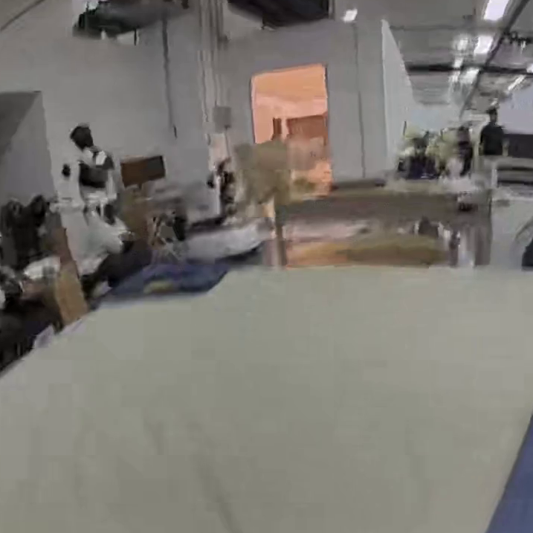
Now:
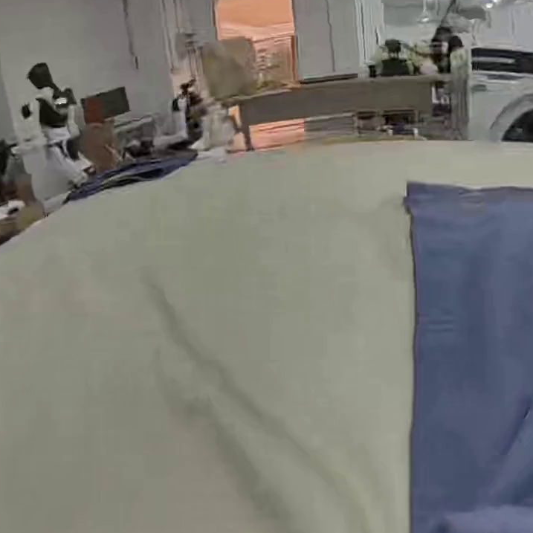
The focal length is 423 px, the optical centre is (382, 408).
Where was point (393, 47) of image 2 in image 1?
[420, 142]
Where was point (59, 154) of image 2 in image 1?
[96, 218]
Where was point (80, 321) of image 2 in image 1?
[147, 508]
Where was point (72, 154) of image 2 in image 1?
[109, 218]
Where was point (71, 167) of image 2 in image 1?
[108, 232]
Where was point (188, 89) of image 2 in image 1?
[224, 168]
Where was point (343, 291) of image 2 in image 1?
[379, 521]
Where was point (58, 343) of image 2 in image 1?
[130, 531]
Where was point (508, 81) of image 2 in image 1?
[530, 196]
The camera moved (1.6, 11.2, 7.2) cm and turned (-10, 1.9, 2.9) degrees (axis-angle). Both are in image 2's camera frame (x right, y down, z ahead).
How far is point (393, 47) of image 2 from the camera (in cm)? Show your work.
Match in image 1: (420, 142)
Lens distortion: too large to triangulate
Estimated depth ≈ 204.0 cm
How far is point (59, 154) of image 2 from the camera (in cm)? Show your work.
Match in image 1: (96, 218)
Lens distortion: too large to triangulate
Estimated depth ≈ 234.5 cm
